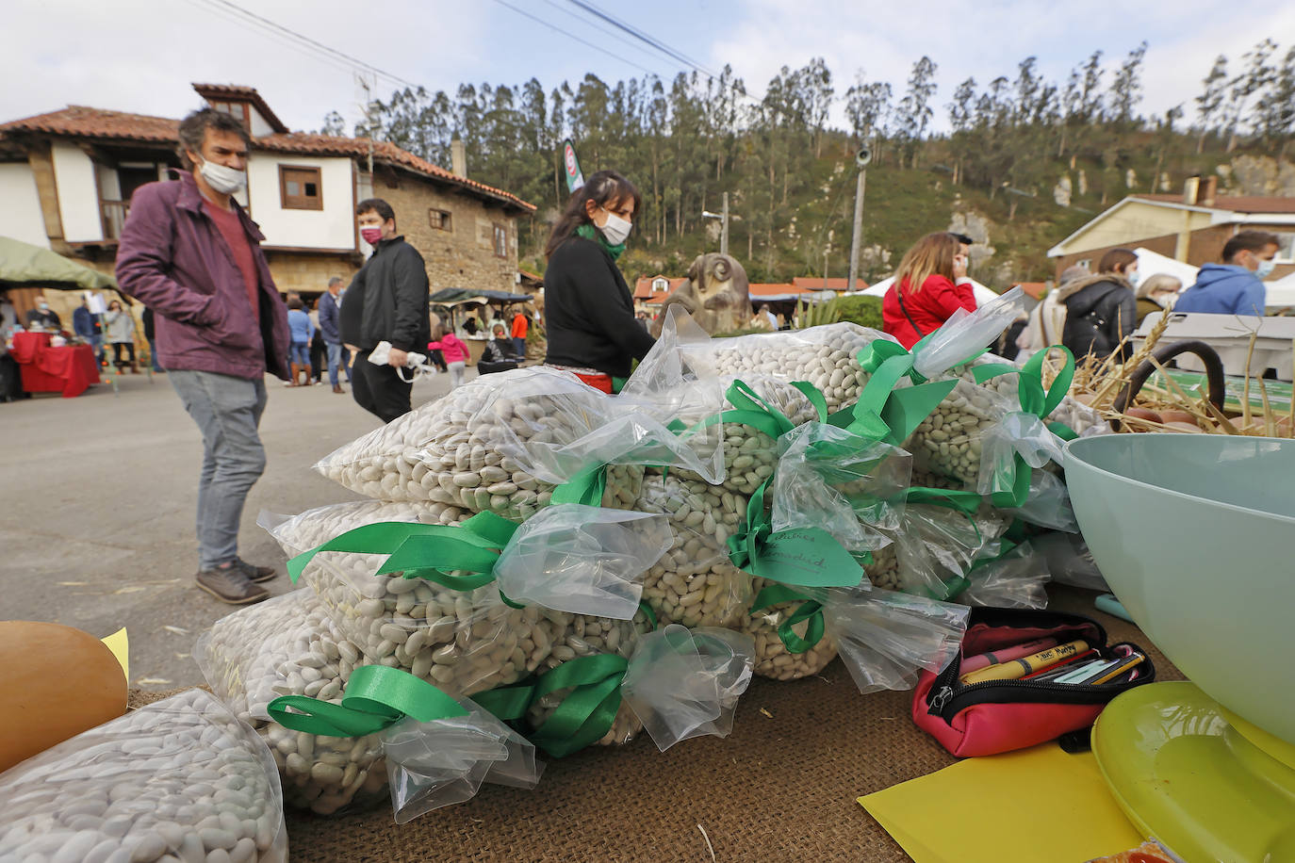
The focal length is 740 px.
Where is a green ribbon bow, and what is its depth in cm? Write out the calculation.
Location: (428, 548)
Edge pixels: (287, 561), (505, 546)
Size in the image = sqrt((505 - 287)^2 + (561 - 546)^2) = 219 px
Physical size ≈ 12.6 cm
Depth = focal length * physical size / size in the image = 740 * 12.6 / 219 = 42.6 cm
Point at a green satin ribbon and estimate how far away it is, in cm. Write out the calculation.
Location: (366, 704)
Edge pixels: (270, 717), (453, 699)
Size in the image = sqrt((453 - 270)^2 + (717 - 699)^2) = 184 px
Physical size ≈ 10.7 cm
Depth = focal length * physical size / size in the image = 740 * 10.7 / 184 = 43.0 cm
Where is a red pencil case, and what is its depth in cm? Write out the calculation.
Location: (1017, 699)
Edge pixels: (913, 720), (1141, 650)
Size in the image = sqrt((1141 - 913)^2 + (720 - 650)^2) = 239 px
Physical size ≈ 17.3 cm
Depth = focal length * physical size / size in the image = 740 * 17.3 / 239 = 53.6 cm
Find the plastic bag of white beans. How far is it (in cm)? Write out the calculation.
Location: (294, 668)
Edge pixels: (245, 609), (353, 807)
Size in the image = sqrt((353 - 245)^2 + (807 - 609)^2) = 226 px
Physical size ≈ 14.4 cm
Depth = focal length * physical size / size in the image = 740 * 14.4 / 226 = 47.2 cm
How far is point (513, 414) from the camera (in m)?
0.49
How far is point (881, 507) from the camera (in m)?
0.60
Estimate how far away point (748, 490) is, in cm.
56.3
